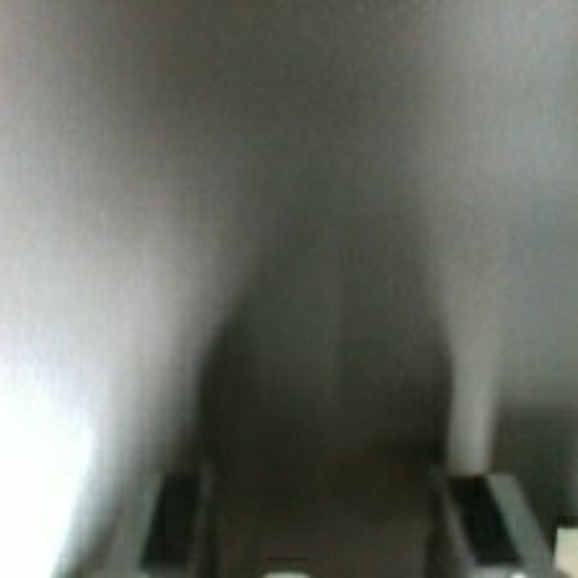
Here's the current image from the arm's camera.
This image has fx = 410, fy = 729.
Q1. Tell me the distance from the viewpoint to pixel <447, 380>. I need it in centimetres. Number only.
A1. 8.7

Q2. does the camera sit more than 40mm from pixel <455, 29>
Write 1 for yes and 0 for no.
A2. 1

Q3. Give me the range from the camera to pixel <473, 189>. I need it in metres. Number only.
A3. 0.079

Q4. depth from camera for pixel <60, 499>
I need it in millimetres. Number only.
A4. 90

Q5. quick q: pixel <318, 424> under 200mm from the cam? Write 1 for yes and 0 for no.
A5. 1

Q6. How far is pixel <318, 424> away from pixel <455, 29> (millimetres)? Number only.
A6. 51

